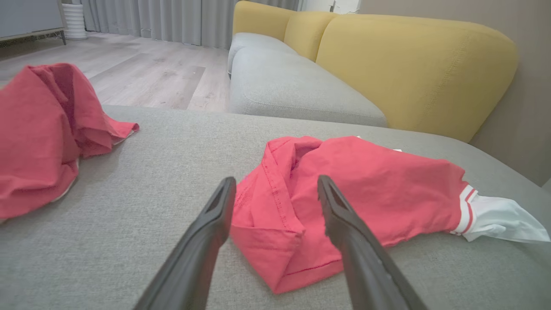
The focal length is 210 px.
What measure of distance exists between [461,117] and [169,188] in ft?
3.001

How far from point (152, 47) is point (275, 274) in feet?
11.027

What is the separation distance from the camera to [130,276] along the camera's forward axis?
0.528ft

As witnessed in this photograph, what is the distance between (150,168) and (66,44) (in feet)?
10.230

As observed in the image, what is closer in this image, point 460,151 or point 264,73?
point 460,151

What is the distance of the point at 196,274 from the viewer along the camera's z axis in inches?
2.41

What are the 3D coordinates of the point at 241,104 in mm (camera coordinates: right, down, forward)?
(-109, -192, 676)

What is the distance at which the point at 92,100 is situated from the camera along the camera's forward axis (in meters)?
0.226

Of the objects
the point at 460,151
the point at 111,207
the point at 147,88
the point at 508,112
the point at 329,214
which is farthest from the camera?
the point at 147,88

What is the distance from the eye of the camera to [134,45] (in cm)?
254.1

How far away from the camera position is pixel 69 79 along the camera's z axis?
0.694 ft

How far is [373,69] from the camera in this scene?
935mm

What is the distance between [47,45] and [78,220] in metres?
3.069

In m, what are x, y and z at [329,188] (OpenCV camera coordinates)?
(0.024, 0.011, 0.094)

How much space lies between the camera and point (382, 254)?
6.3 centimetres

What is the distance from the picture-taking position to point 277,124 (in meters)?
0.428

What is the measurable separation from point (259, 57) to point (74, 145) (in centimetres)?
105.8

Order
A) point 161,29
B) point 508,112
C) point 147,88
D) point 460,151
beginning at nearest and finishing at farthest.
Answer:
point 460,151 → point 508,112 → point 147,88 → point 161,29

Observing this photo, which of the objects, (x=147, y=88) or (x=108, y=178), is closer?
(x=108, y=178)

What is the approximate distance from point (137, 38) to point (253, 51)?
2721 mm

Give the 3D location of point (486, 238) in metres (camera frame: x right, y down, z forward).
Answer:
(0.276, 0.098, 0.260)

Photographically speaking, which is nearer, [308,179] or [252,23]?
[308,179]

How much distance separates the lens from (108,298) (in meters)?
0.147
